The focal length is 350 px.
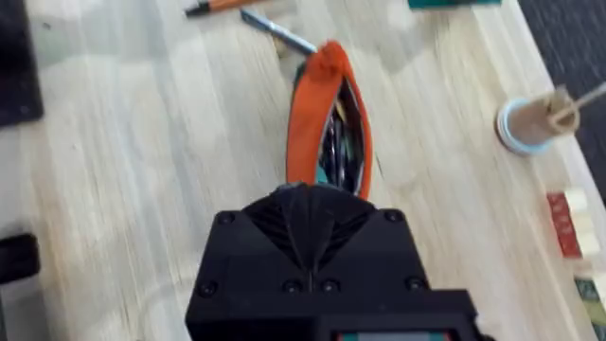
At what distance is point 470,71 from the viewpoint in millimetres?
515

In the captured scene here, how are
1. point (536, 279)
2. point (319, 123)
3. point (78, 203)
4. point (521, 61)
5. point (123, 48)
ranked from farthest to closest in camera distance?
point (521, 61), point (536, 279), point (123, 48), point (78, 203), point (319, 123)

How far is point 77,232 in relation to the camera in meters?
0.385

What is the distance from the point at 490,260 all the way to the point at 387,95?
261 mm

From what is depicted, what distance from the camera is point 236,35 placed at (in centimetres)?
46.5

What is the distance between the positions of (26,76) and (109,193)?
0.552 ft

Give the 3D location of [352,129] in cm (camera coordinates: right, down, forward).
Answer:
(5.5, -4.4, 42.0)

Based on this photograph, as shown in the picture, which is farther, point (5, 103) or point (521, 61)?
point (521, 61)

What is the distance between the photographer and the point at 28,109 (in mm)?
393

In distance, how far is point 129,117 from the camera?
1.375ft

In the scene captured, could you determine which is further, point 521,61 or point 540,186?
point 521,61

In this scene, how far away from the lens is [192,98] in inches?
17.21

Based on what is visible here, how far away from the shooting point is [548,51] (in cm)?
163.2

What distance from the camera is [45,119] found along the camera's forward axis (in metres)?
0.403

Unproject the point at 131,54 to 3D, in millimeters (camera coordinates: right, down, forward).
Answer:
(-221, -140, 436)

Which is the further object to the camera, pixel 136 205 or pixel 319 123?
pixel 136 205

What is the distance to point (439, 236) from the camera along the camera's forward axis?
454mm

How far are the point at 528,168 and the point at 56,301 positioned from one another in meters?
0.617

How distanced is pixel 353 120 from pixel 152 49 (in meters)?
0.271

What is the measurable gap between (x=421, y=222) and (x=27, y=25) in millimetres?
550

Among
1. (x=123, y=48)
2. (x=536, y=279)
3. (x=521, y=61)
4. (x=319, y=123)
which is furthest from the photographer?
(x=521, y=61)

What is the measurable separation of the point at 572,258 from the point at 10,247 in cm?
67.6

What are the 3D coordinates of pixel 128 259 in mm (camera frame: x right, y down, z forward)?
(-200, 105, 388)
